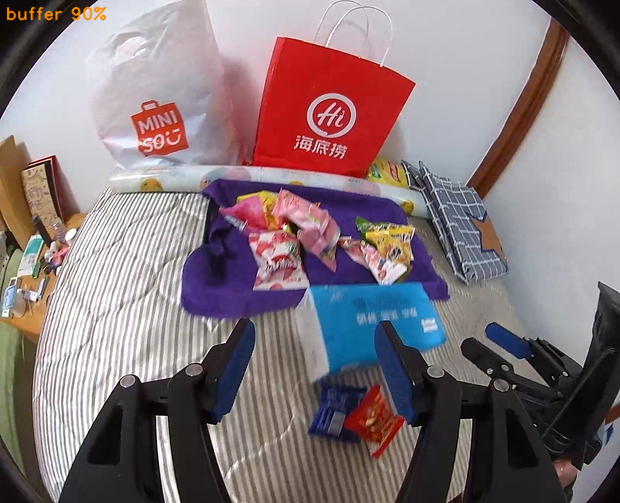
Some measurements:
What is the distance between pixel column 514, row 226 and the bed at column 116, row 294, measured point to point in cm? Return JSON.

{"answer_cm": 91.9}

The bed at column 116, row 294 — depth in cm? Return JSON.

{"answer_cm": 21.0}

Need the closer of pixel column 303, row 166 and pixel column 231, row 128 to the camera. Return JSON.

{"answer": "pixel column 231, row 128"}

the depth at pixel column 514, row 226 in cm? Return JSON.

{"answer_cm": 53.4}

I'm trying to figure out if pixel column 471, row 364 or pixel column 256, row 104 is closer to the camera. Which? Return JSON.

{"answer": "pixel column 471, row 364"}

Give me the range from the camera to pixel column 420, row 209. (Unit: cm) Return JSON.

{"answer_cm": 49.3}

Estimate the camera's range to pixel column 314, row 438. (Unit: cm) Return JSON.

{"answer_cm": 18.6}

